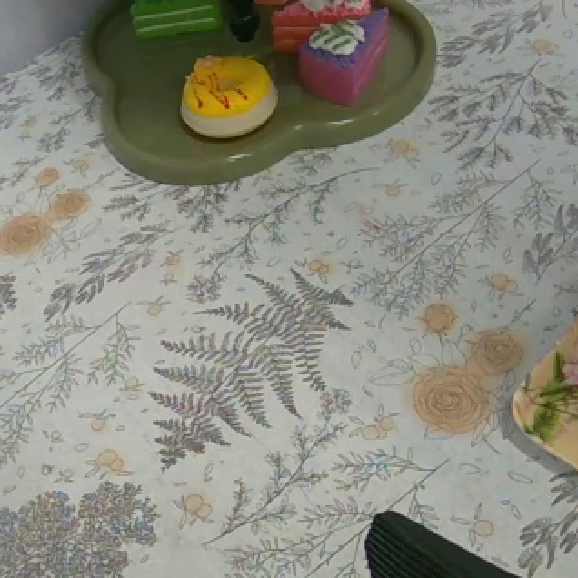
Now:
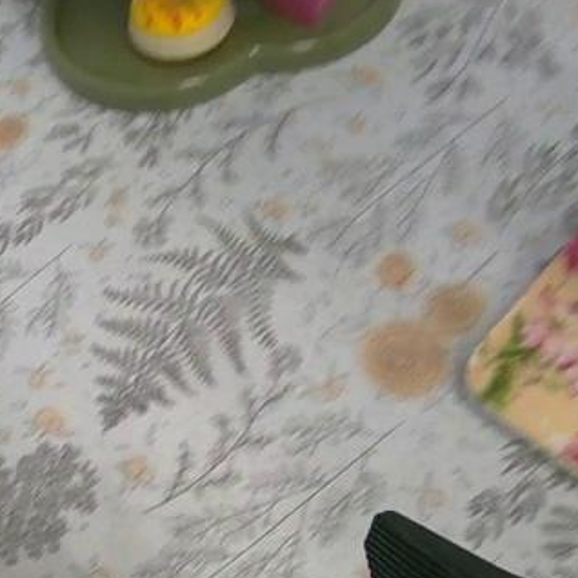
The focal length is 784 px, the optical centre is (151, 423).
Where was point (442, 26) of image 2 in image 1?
[471, 102]
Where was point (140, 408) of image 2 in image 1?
[197, 448]
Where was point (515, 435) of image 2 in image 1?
[562, 467]
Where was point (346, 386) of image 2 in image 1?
[394, 425]
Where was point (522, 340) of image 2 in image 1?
[564, 379]
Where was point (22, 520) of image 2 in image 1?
[85, 554]
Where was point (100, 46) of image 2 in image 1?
[155, 127]
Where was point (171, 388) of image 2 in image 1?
[226, 429]
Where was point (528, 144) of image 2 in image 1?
[558, 203]
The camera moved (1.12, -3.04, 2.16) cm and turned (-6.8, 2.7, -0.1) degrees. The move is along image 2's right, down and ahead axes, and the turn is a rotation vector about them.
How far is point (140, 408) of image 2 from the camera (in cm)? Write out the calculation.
Match in image 1: (197, 448)
Lens distortion: small
Without the rotation = (197, 448) rotated by (6.8, -2.7, 0.1) degrees = (160, 355)
Parallax in y = 355 - 408 = -53 px
Pixels from centre = 355 - 423 = -68 px
Depth = (focal length × move down - pixels from centre × move ahead) / parallax = (784 × (-3.04) - (-68) × 2.16) / (-53) = (-2383.36 - (-146.88)) / (-53) = -2236.48 / (-53) = 42.2 cm
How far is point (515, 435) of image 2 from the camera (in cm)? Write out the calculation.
Match in image 1: (562, 467)
Lens distortion: small
Without the rotation = (562, 467) rotated by (6.8, -2.7, 0.1) degrees = (516, 375)
Parallax in y = 375 - 435 = -60 px
Pixels from centre = 375 - 423 = -48 px
Depth = (focal length × move down - pixels from centre × move ahead) / parallax = (784 × (-3.04) - (-48) × 2.16) / (-60) = (-2383.36 - (-103.68)) / (-60) = -2279.68 / (-60) = 38.0 cm
